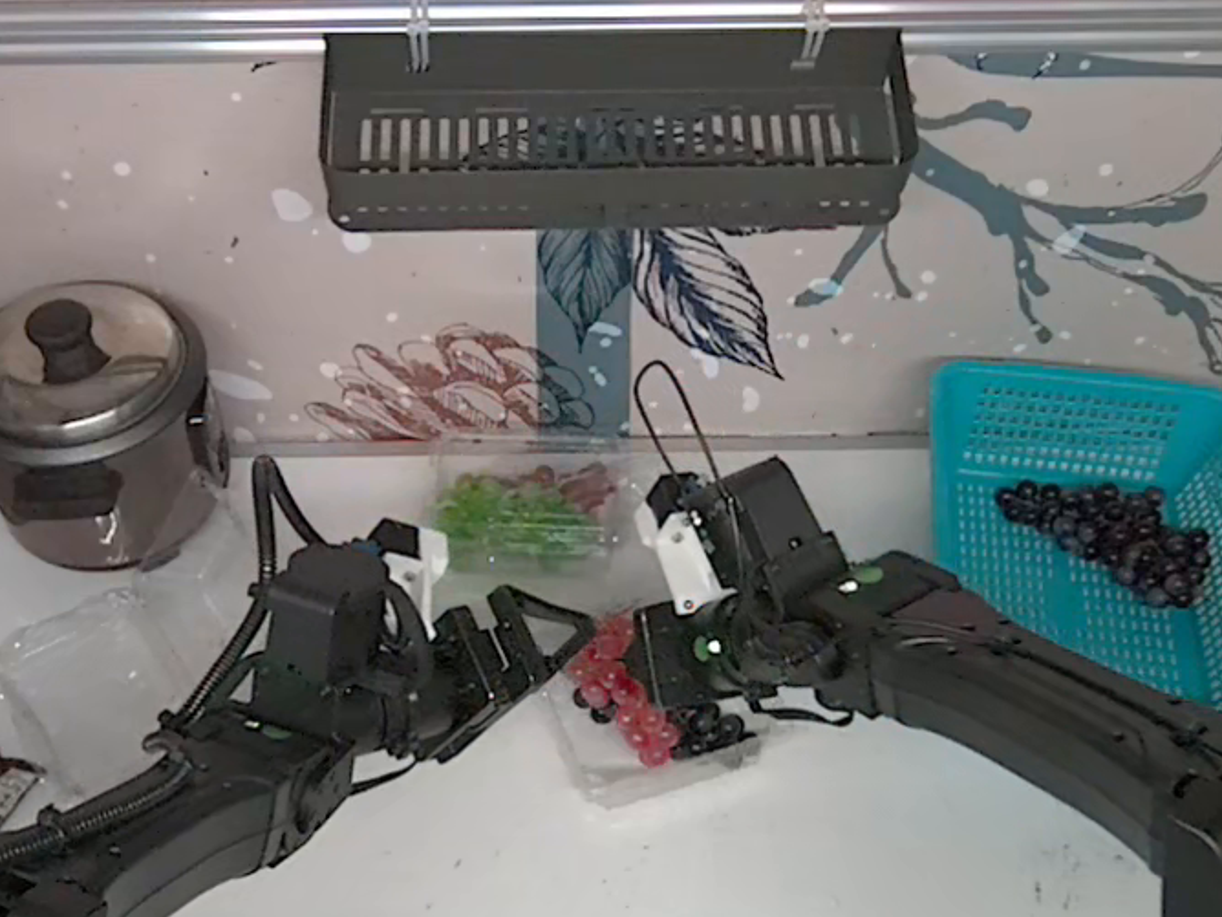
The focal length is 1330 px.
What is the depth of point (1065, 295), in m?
1.161
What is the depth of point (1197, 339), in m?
1.203
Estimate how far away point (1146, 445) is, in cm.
116.5
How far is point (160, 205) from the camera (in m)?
1.100
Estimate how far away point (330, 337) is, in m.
1.194
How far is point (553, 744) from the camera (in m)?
1.001
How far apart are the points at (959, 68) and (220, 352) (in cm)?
66.1
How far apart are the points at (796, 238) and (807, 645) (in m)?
0.553
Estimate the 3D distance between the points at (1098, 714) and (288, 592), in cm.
40.1
